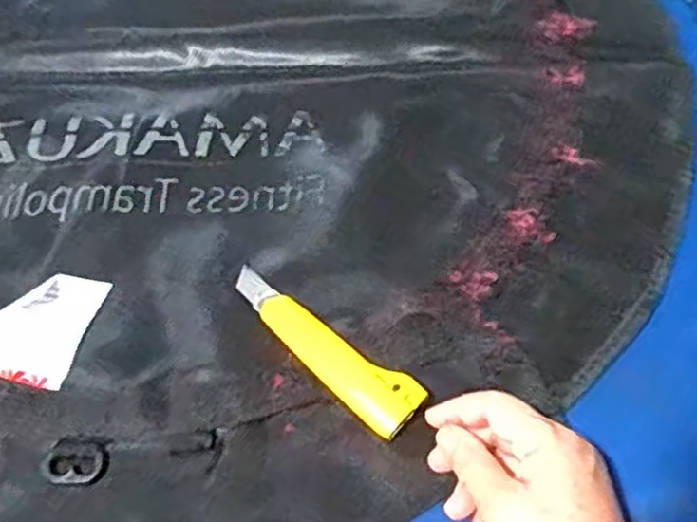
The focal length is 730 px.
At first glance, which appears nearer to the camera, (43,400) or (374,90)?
(43,400)

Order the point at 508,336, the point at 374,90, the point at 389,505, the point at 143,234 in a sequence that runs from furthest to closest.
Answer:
the point at 374,90 → the point at 143,234 → the point at 508,336 → the point at 389,505

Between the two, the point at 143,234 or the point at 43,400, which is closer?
the point at 43,400

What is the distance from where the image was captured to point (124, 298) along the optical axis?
0.553 meters

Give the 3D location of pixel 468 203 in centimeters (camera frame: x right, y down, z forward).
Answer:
(9.4, -4.6, 57.5)

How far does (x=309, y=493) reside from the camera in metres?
0.466

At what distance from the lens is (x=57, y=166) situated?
619 millimetres

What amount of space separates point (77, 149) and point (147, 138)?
0.062 metres

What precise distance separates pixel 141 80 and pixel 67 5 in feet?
0.569

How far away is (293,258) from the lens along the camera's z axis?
55.8 cm

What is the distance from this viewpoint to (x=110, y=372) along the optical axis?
1.703 feet

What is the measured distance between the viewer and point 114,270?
1.876ft

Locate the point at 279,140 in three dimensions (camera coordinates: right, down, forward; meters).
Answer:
(-0.059, -0.104, 0.626)

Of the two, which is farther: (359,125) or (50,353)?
(359,125)

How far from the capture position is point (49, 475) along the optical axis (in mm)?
477

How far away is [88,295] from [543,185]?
0.363 m

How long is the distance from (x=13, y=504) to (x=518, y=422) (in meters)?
0.317

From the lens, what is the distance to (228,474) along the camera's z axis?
0.476m

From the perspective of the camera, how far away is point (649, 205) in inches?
22.15

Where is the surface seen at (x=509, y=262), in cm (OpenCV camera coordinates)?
(11.9, 0.0, 54.3)

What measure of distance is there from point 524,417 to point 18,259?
41.3 cm

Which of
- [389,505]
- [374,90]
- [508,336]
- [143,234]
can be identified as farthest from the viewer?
[374,90]

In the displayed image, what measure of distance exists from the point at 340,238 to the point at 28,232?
257 millimetres
